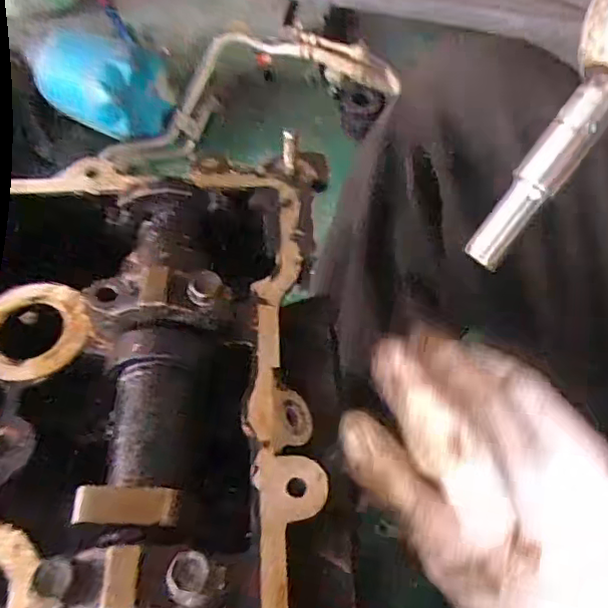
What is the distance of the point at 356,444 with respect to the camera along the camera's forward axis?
204mm

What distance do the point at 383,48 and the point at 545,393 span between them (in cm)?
97.9

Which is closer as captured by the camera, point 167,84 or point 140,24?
point 167,84

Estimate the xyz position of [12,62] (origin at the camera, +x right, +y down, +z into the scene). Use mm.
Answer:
(-492, -407, 1002)

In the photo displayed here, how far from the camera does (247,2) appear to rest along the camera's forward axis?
1.12m

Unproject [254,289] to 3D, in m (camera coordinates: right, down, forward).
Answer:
(-0.019, -0.005, 0.224)

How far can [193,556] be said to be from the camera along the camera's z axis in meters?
0.15

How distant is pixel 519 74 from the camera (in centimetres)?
109.4

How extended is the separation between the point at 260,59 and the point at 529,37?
44.4 cm

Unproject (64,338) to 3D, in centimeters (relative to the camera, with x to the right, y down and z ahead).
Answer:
(-8.4, 1.2, 21.0)

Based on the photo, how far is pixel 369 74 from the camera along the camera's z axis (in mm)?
869

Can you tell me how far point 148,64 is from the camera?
2.829 ft

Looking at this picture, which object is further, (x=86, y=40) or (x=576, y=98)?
(x=86, y=40)

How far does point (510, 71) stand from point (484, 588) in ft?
3.50

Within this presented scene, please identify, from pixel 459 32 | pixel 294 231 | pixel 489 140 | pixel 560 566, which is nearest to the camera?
pixel 560 566

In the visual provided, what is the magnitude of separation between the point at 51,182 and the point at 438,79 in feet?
3.32

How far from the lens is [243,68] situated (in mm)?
1002

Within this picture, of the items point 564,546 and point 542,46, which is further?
point 542,46

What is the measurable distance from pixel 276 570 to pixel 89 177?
178 millimetres

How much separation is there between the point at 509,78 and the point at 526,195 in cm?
98.2

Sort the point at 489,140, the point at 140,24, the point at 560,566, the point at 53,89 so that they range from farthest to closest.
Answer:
the point at 140,24
the point at 53,89
the point at 489,140
the point at 560,566

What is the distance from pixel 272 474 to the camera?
18.5cm

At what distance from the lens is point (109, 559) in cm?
14.9
